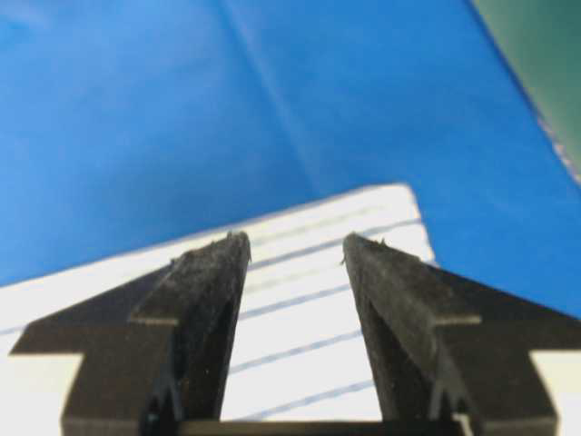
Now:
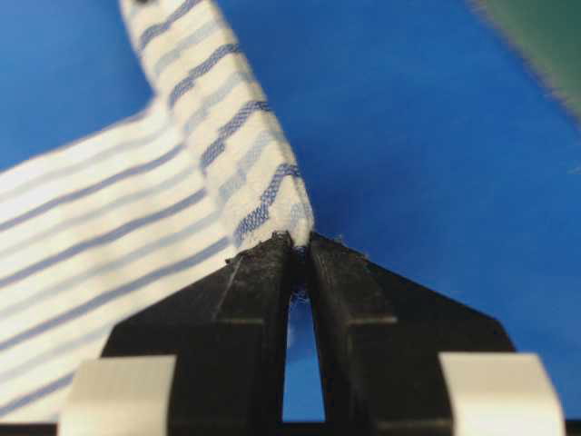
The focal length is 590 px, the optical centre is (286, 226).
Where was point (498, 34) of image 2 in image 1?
[577, 185]
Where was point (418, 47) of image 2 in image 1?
[508, 187]
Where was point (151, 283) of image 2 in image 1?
[269, 357]
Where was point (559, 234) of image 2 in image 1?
out of view
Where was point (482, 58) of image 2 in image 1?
[562, 205]
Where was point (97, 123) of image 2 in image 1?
[236, 210]
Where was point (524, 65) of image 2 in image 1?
out of view
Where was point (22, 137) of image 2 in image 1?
[173, 213]
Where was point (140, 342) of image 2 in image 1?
on the gripper
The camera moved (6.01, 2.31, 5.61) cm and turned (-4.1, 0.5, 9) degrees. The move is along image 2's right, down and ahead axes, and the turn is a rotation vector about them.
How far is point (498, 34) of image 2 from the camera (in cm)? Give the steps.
Same point in image 1: (577, 185)
Lens distortion: small
Corrected for the turn = (577, 185) rotated by (4.1, -0.5, -9) degrees = (560, 98)
Parallax in y = 98 − 34 = 64 px
Pixels from centre = 98 − 226 = -128 px
Depth = (focal length × move down − pixels from centre × move ahead) ÷ parallax = (590 × 2.31 − (-128) × 5.61) ÷ 64 = (1362.9 − (-718.08)) ÷ 64 = 2080.98 ÷ 64 = 32.5 cm
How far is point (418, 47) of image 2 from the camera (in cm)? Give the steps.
Same point in image 1: (508, 187)
Lens distortion: small
Corrected for the turn = (508, 187) rotated by (4.1, -0.5, -9) degrees = (492, 110)
Parallax in x = 492 − 418 = 74 px
Pixels from centre = 492 − 286 = 206 px
Depth = (focal length × move right − pixels from centre × move ahead) ÷ parallax = (590 × 6.01 − 206 × 5.61) ÷ 74 = (3545.9 − 1155.66) ÷ 74 = 2390.24 ÷ 74 = 32.3 cm
